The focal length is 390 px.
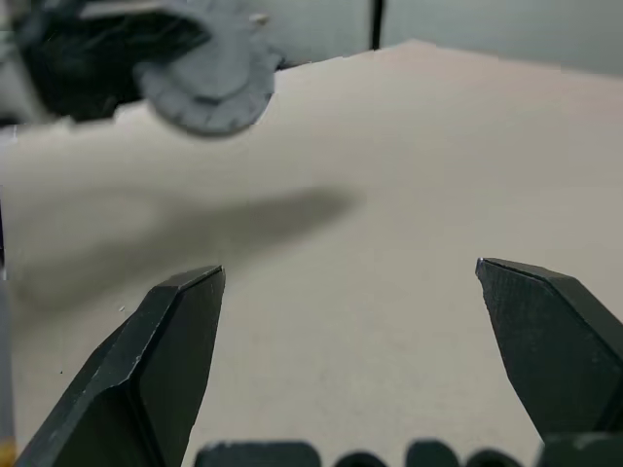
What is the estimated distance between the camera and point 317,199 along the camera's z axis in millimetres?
314

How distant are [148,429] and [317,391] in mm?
132

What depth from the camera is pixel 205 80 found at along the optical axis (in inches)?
9.30

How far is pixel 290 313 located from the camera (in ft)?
0.723

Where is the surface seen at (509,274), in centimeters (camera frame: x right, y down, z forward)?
(4.7, 0.9, 8.7)

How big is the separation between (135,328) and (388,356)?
155 mm

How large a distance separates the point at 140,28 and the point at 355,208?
18.5 centimetres

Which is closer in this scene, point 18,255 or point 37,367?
point 37,367

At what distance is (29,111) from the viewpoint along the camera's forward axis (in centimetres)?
21.7

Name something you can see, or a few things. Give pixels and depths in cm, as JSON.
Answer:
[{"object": "housing", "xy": [208, 91], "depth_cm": 23.7}]

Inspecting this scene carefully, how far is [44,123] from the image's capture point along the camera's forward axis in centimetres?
22.6

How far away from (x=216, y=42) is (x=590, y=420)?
252mm

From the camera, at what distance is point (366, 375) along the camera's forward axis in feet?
0.618

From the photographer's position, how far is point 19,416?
0.183m

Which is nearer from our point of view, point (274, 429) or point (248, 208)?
point (274, 429)

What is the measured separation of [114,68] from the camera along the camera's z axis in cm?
22.0

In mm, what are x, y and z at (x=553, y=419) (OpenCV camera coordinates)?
(47, 36, 72)

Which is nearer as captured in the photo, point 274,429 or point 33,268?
point 274,429
